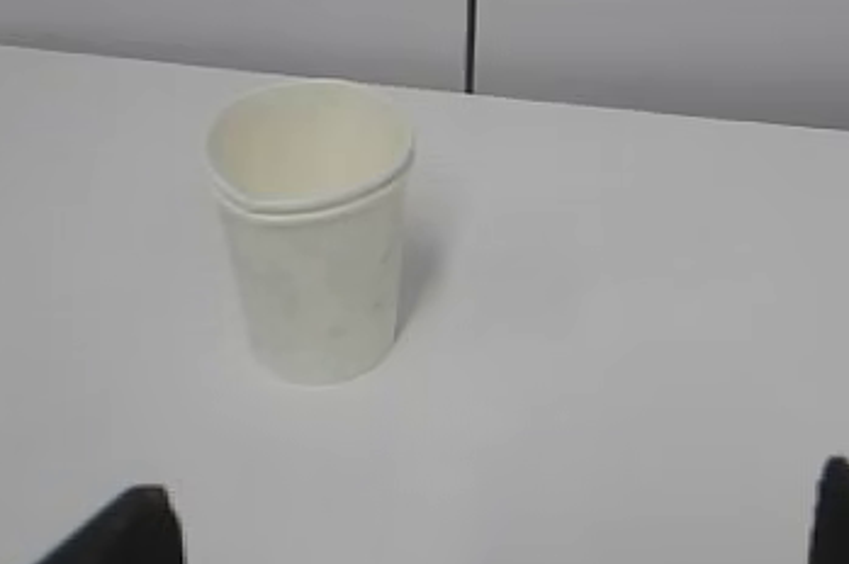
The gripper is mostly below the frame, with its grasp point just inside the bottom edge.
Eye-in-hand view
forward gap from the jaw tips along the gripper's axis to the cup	25.3 centimetres
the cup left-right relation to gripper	Left
